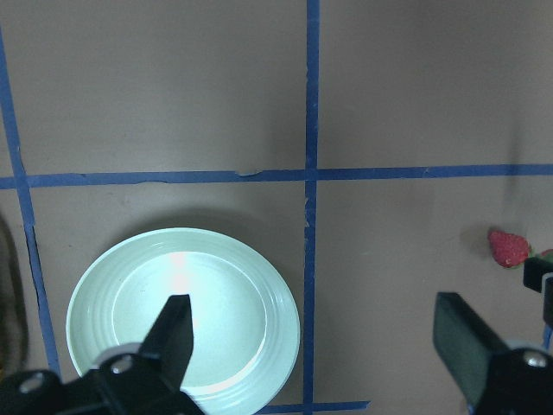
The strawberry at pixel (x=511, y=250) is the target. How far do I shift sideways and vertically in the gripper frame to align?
right 180 millimeters and down 37 millimeters

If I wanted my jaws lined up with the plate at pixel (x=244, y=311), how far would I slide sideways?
left 50 millimeters

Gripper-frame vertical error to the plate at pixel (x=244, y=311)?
down 97 millimeters

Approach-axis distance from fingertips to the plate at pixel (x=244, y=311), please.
187 millimeters

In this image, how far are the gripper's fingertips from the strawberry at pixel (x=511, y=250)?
261 millimeters

